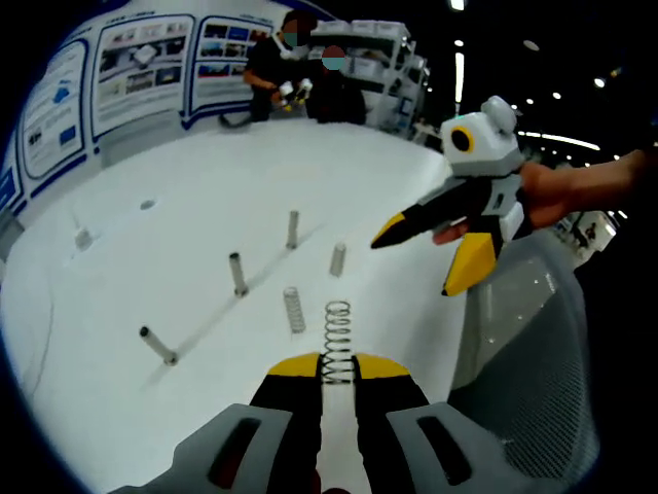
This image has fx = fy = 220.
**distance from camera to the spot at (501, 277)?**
28.3cm

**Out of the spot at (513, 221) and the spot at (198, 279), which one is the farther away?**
the spot at (198, 279)

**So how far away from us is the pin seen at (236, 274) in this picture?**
21.1cm

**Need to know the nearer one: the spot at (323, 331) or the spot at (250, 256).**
the spot at (323, 331)

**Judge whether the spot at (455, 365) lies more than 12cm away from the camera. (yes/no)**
yes

